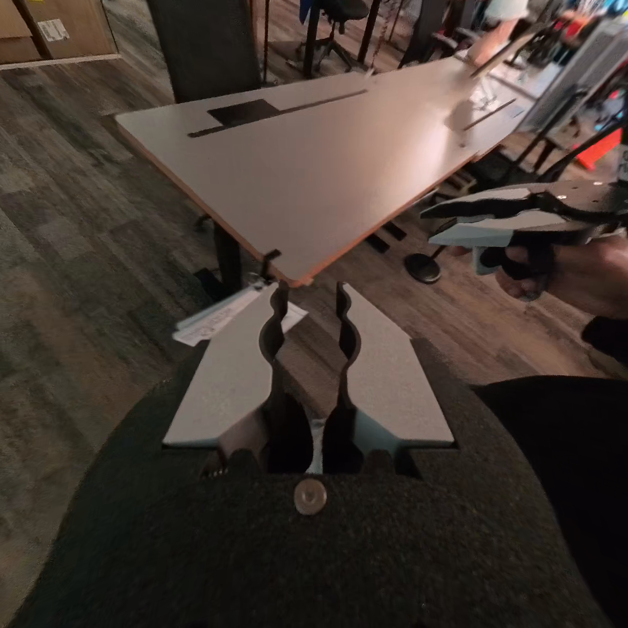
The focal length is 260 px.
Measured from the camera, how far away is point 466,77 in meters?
1.769

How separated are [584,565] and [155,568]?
0.781 feet

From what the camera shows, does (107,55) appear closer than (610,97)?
Yes

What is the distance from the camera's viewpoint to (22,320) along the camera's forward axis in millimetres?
1118

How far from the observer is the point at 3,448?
2.985ft

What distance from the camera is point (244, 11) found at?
112.0 cm

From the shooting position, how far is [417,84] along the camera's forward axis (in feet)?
4.833

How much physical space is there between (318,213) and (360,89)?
95.2 cm

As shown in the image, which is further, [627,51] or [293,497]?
[627,51]

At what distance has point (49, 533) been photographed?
32.80 inches

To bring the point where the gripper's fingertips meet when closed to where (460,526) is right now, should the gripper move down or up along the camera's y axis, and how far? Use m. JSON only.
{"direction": "down", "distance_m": 0.052}

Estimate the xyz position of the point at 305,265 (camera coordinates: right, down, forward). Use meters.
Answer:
(-0.020, -0.118, 0.643)

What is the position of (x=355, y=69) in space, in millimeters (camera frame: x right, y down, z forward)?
(504, -2973, 3208)

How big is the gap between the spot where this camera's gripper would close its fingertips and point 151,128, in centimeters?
94.9

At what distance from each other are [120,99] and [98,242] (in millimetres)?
1441

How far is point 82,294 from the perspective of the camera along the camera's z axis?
1.223 meters

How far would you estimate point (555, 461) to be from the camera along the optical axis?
199mm

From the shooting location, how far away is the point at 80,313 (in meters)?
1.180

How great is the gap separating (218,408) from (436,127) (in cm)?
156.9

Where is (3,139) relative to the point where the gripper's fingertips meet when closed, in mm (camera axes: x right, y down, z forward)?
(-1864, -1033, 1429)

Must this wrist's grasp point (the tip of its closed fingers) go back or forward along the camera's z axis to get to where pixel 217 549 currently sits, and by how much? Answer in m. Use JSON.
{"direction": "back", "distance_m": 0.109}

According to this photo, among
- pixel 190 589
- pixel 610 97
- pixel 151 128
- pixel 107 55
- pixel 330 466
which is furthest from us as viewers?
pixel 610 97

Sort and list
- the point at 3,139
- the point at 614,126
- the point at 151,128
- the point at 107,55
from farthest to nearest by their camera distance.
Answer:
the point at 107,55 → the point at 3,139 → the point at 614,126 → the point at 151,128

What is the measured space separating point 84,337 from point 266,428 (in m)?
1.446

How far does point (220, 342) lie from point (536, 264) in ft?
0.918

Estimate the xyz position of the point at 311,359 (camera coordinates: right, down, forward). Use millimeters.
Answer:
(-14, 225, 1298)
